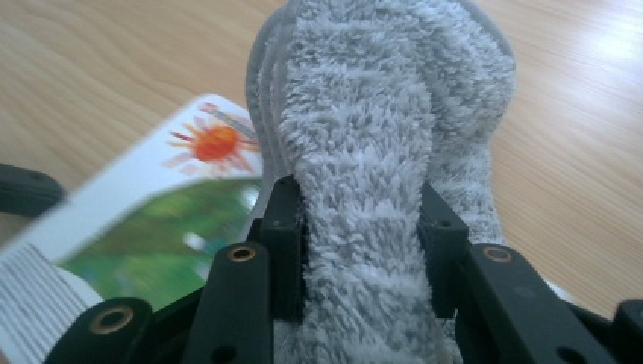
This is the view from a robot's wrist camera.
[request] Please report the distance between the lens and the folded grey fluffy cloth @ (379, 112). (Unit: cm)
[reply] It's roughly 8.3 cm from the lens.
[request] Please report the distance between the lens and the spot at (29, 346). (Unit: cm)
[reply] It's roughly 10.9 cm from the lens.
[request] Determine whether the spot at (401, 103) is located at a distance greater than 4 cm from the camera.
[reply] Yes
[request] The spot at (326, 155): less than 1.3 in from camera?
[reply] No
